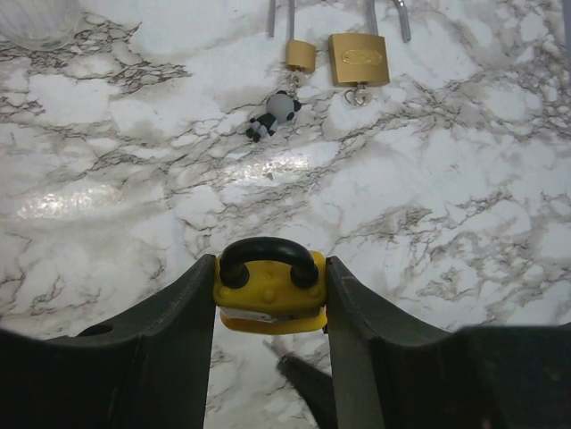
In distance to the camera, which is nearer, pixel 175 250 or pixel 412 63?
pixel 175 250

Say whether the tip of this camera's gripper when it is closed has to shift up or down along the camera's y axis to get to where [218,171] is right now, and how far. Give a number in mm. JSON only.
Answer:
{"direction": "up", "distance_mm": 63}

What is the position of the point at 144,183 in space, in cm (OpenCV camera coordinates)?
(-12.5, -3.1, 30.4)

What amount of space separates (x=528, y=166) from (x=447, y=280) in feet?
0.695

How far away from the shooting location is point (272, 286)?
0.135m

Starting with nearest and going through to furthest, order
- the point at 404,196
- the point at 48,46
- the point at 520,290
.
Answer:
the point at 48,46, the point at 404,196, the point at 520,290

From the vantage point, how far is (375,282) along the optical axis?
0.391 meters

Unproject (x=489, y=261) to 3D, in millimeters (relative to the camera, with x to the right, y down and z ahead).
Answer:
(266, 56, 457)

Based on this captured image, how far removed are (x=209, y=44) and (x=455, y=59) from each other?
307 millimetres

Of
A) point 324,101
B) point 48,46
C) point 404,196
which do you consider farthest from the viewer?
point 404,196

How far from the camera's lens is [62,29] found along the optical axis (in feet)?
0.879

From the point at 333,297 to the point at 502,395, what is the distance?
0.273ft

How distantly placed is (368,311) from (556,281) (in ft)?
1.865

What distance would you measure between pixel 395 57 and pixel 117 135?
0.312 meters

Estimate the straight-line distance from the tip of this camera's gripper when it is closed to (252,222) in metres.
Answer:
0.193

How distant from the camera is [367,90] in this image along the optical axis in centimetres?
38.1

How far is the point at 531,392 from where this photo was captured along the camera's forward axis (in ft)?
0.098

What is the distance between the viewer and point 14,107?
0.883 feet

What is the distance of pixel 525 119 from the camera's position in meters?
0.483

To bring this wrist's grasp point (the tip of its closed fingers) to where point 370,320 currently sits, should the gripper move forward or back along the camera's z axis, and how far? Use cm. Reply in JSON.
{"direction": "back", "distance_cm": 6.9}

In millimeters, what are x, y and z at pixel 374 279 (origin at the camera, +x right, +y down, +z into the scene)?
(97, 68, 391)

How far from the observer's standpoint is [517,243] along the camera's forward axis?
18.79 inches

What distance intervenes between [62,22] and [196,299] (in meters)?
0.279

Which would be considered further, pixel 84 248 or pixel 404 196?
pixel 404 196

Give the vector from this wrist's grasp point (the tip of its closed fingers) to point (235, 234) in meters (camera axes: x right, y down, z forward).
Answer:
(-0.044, -0.004, 0.184)

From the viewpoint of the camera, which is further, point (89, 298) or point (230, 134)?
point (230, 134)

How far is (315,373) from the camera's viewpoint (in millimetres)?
213
